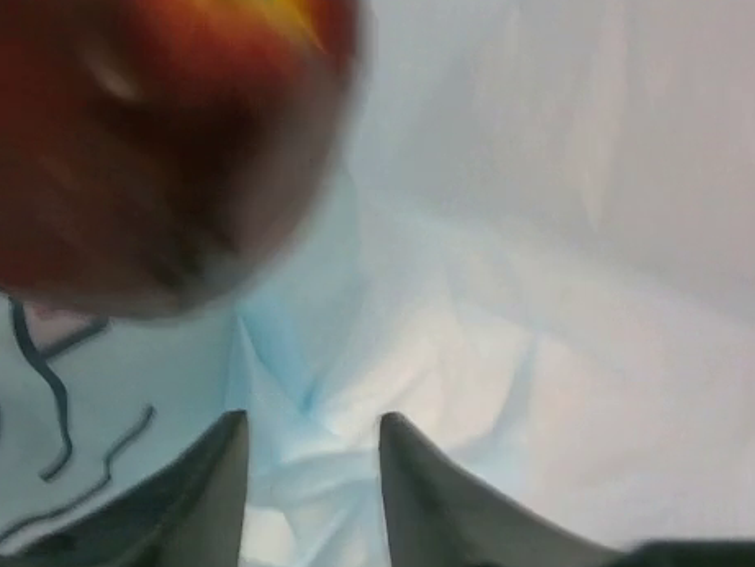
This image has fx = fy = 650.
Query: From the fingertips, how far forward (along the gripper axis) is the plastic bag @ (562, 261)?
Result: Close to 15.5cm.
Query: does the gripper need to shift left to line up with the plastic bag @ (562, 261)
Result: No.
